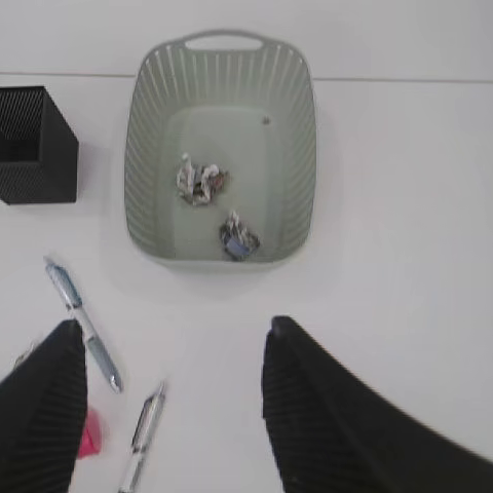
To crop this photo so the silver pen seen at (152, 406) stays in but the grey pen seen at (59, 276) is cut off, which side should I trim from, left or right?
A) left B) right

A) left

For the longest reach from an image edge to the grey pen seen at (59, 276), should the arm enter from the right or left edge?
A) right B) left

A) right

